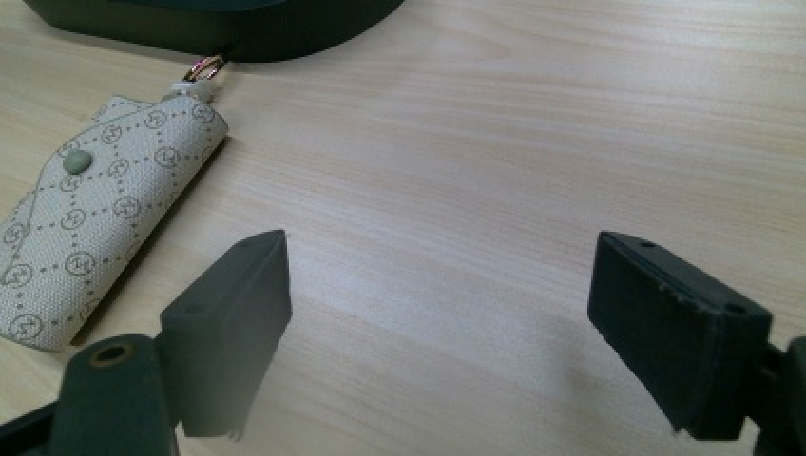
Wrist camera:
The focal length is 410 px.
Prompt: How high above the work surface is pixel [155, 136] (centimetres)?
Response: 2.5

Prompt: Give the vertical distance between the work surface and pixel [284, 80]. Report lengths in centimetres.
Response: 0.0

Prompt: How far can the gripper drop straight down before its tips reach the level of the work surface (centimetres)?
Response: 2.8

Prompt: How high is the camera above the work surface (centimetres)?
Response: 13.1

